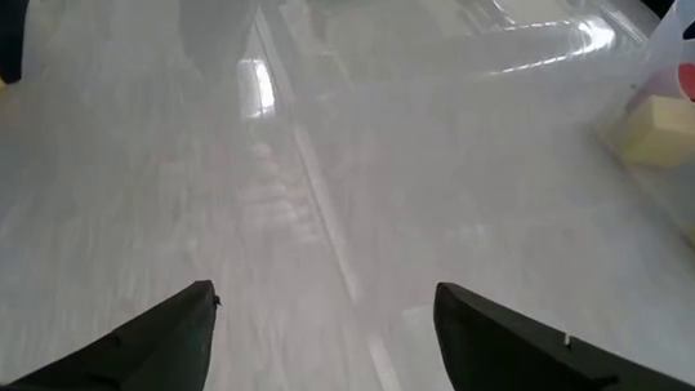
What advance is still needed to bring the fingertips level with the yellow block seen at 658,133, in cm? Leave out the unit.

16.5

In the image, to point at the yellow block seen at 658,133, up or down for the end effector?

up

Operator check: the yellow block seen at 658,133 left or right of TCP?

right

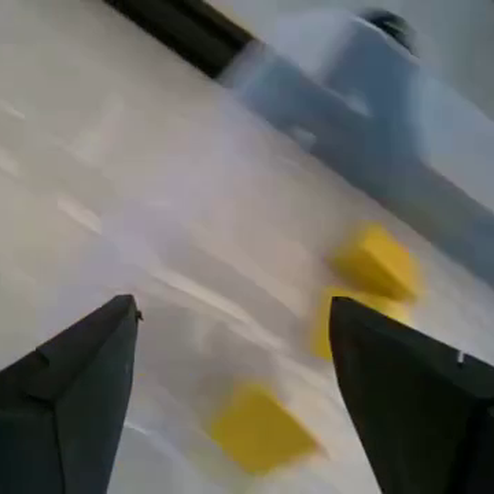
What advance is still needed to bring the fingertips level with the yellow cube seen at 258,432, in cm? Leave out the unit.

4.3

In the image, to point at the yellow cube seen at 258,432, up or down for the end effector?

down

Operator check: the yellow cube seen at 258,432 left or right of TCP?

right

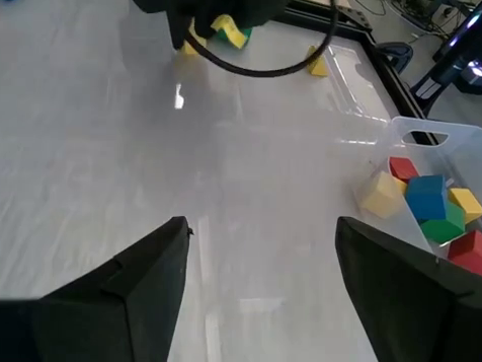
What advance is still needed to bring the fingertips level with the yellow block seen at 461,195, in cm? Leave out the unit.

22.0

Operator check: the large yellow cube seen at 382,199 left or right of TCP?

right

